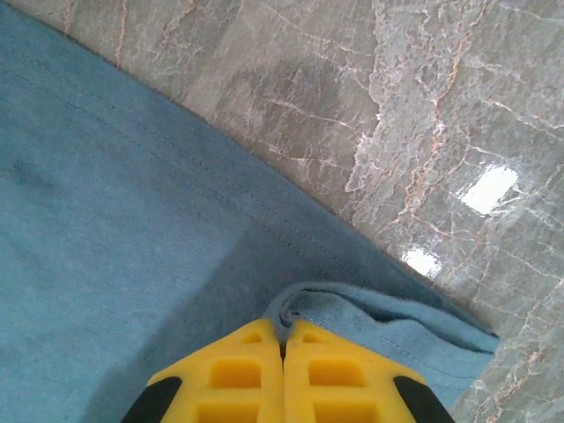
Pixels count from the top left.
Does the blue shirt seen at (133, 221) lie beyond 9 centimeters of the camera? yes
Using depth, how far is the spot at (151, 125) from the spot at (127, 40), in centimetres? 2.6 centimeters
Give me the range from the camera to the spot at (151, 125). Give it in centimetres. 11.3 centimeters
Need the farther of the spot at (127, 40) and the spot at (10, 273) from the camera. the spot at (10, 273)
